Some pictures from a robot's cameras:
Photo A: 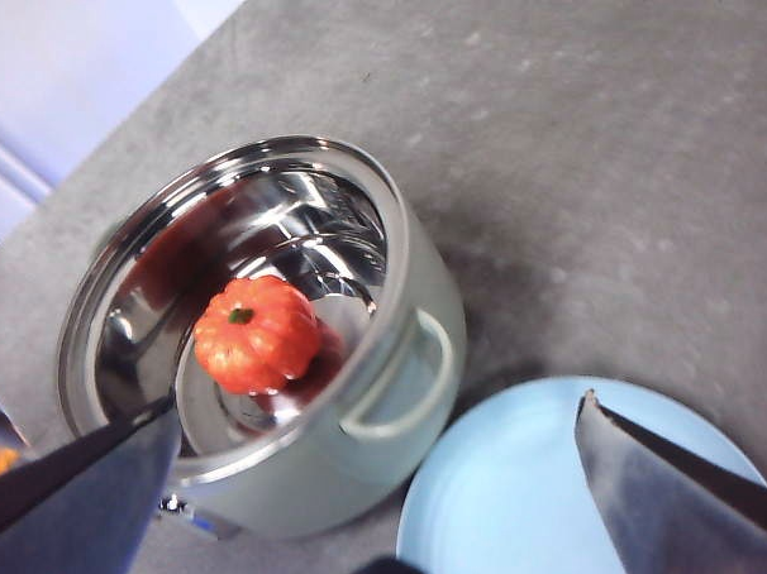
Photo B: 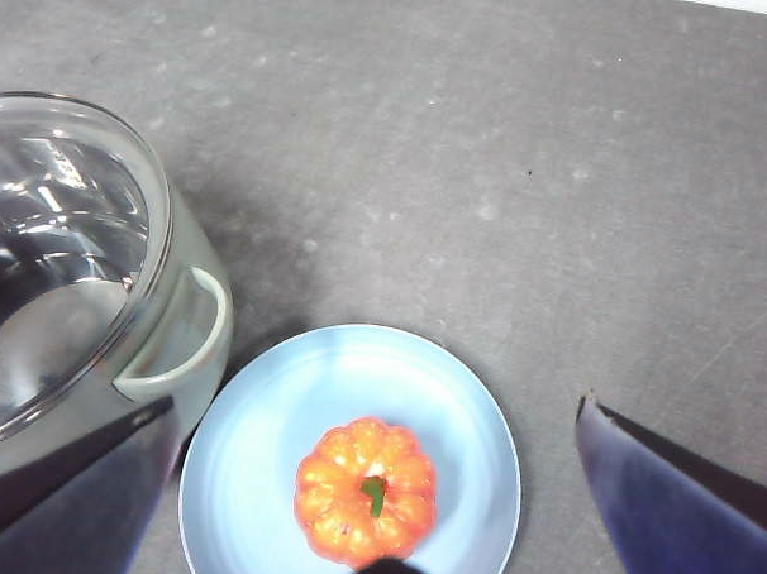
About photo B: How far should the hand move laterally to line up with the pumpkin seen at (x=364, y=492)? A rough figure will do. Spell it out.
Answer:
Left by eight millimetres
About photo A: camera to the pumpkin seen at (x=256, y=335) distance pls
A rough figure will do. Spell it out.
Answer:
Three hundred fifty-one millimetres
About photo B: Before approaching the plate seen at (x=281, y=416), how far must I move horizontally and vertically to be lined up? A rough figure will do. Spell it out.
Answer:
Left by sixty-five millimetres, then down by one hundred thirty-seven millimetres
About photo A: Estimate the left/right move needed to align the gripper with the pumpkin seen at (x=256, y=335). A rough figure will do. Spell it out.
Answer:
Left by seventy-five millimetres
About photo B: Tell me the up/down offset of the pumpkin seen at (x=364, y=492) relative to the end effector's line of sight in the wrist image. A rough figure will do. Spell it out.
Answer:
Down by one hundred twenty-nine millimetres
